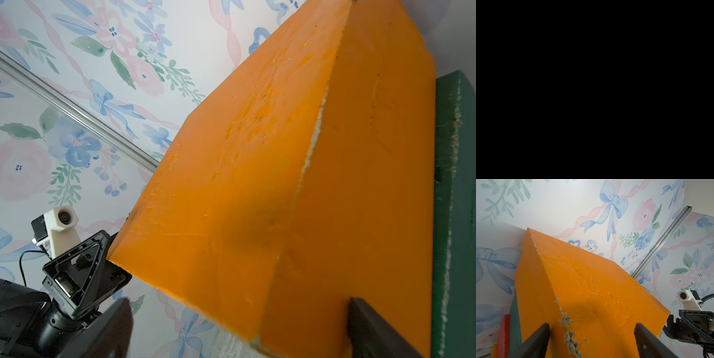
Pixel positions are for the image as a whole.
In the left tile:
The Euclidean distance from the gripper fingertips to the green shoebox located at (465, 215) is 167 mm.
